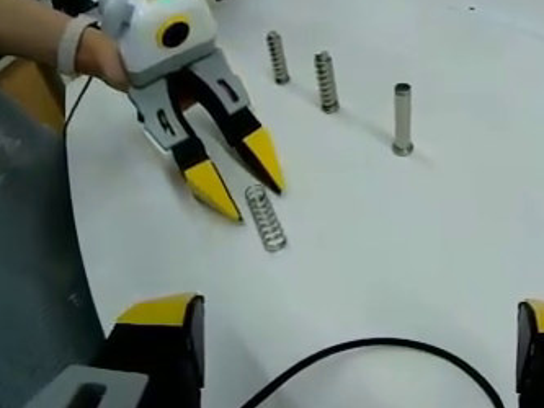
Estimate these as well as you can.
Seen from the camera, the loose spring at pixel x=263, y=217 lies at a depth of 238mm.
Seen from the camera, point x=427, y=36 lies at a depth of 364mm.
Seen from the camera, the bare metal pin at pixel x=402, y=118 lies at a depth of 227mm.
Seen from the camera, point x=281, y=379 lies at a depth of 173mm.
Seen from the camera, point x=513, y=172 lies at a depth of 209mm.
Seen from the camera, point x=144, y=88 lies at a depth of 251mm.
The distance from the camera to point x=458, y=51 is 328mm.
